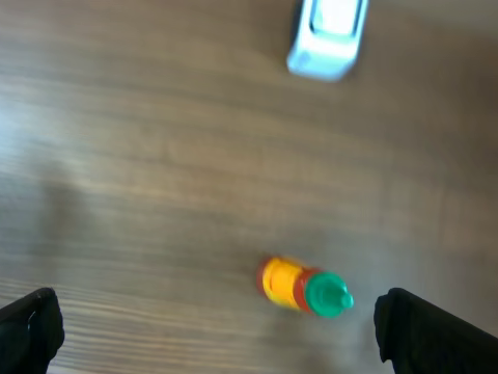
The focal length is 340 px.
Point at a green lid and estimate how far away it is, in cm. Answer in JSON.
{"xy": [328, 296], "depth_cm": 30.7}
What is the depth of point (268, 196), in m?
0.476
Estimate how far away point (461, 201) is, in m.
0.535
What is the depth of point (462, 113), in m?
0.561
